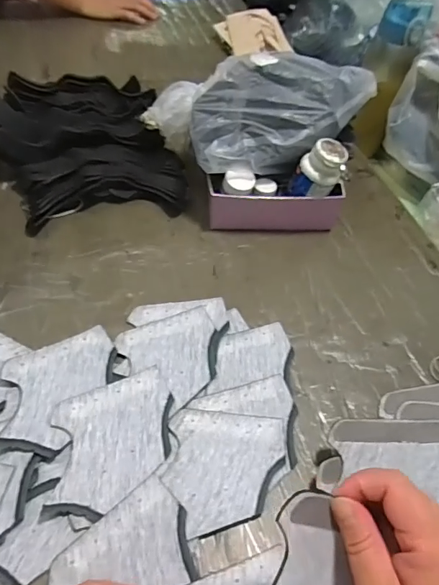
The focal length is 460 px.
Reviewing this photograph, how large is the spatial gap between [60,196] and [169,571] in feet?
1.419

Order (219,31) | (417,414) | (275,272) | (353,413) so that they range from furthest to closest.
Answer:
(219,31) > (275,272) > (353,413) > (417,414)

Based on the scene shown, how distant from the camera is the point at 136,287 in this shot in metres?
0.532

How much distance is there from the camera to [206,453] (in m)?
0.410

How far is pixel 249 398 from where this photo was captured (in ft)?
1.473

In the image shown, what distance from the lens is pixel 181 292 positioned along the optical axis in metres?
0.530

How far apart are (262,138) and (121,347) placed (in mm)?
288

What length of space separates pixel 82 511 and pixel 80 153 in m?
0.446

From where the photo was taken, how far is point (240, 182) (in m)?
0.551

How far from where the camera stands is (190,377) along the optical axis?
1.487 feet

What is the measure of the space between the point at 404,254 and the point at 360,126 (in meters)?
0.279

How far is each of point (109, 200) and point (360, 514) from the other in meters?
0.490

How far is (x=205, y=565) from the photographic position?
0.359 meters

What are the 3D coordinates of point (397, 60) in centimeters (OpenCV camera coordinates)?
(26.3, -34.4, 67.8)

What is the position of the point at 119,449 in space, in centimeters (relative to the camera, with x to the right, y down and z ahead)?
(-8.8, 13.8, 40.2)

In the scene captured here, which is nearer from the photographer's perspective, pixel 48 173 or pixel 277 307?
pixel 277 307

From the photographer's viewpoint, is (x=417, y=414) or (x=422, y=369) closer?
(x=417, y=414)

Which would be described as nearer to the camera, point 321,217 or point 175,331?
point 175,331

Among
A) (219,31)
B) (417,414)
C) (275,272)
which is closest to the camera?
(417,414)

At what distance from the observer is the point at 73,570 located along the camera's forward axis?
345 millimetres

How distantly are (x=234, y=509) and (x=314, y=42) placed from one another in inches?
32.14

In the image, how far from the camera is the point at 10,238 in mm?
559

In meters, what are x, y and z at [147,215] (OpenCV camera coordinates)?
(-0.094, -0.101, 0.601)
